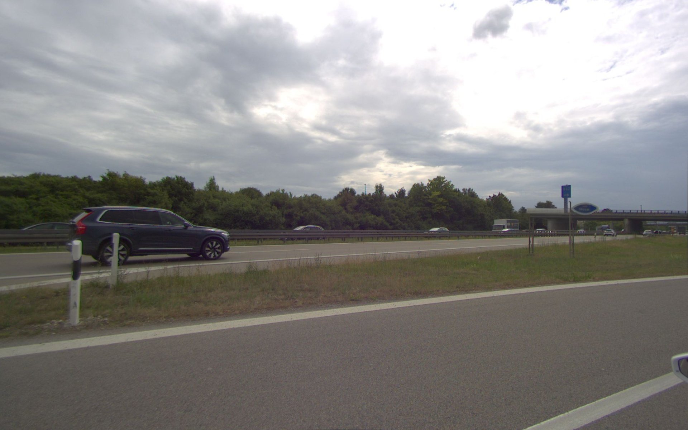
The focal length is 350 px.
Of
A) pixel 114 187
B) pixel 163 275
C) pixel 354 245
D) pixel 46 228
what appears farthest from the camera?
pixel 114 187

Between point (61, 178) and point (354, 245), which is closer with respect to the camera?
point (354, 245)

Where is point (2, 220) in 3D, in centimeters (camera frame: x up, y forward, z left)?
(-8, 898, 877)

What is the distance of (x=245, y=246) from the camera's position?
710 inches

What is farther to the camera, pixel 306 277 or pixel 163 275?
pixel 306 277

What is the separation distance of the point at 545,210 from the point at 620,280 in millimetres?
9913

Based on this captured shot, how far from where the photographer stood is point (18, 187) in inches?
1214

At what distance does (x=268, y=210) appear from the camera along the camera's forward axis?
45.1 m

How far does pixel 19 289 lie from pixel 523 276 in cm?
1079

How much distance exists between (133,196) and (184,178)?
17.7ft

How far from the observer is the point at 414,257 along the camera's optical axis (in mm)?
13572

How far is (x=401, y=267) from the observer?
11.0 meters

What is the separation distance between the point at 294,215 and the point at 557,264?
128 feet

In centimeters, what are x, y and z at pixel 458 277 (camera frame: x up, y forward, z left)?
(-141, 855, -271)

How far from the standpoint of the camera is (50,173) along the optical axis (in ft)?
111

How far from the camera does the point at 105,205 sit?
111ft

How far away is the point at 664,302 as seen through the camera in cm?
649

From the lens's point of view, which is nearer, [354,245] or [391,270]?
[391,270]

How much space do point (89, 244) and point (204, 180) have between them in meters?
41.7

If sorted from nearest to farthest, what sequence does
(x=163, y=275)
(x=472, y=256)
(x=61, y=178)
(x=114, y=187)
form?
(x=163, y=275) → (x=472, y=256) → (x=61, y=178) → (x=114, y=187)

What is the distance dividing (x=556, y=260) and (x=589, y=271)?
395 centimetres

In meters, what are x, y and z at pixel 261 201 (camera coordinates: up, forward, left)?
(2.05, 46.22, 11.14)

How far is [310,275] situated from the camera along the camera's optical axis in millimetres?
9050
